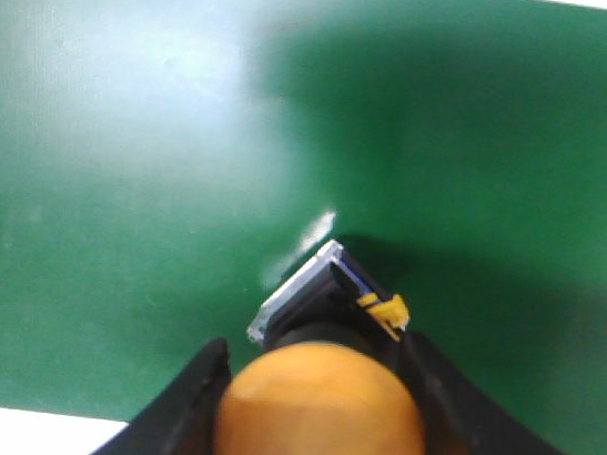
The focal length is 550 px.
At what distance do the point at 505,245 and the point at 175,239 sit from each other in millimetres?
102

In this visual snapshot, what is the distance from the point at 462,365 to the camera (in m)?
0.179

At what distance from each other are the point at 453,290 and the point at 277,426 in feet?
0.332

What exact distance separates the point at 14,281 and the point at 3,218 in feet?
0.067

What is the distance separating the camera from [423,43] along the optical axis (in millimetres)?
153

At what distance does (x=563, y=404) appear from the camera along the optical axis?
0.595 ft

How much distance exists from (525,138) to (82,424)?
172 mm

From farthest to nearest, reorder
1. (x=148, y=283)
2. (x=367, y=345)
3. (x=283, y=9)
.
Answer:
(x=148, y=283) > (x=283, y=9) > (x=367, y=345)

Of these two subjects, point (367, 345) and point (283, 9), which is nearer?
point (367, 345)

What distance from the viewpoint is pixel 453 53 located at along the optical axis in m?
0.154

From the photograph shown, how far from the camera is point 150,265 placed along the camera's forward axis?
17.2 cm

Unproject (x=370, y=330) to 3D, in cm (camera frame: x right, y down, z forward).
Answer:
(1.5, 2.4, 12.6)

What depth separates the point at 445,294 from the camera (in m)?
0.172

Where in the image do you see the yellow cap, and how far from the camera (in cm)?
(321, 426), 8.5 cm

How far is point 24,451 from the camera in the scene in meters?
0.197

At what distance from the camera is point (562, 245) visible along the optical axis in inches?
6.60

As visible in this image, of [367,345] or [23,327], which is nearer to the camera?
[367,345]

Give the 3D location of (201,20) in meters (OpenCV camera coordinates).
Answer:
(-0.028, -0.057, 0.153)
